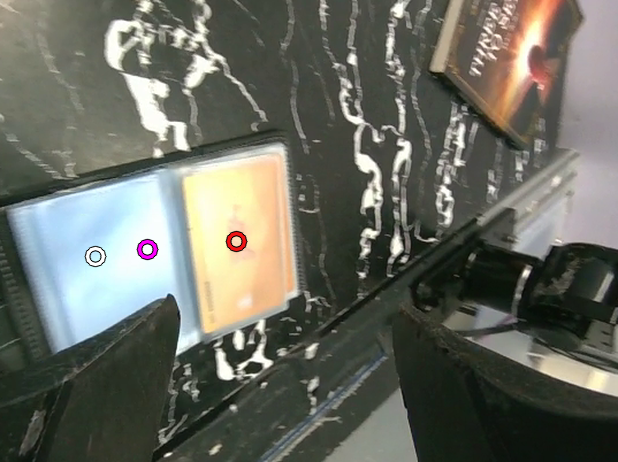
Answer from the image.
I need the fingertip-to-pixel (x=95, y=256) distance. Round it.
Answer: Estimated at 9cm.
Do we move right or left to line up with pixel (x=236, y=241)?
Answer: Left, judging by the image.
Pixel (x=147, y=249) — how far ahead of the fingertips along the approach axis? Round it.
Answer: 5cm along the approach axis.
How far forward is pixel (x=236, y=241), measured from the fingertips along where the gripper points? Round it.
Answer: 8cm.
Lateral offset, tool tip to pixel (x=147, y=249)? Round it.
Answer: Around 6cm left.
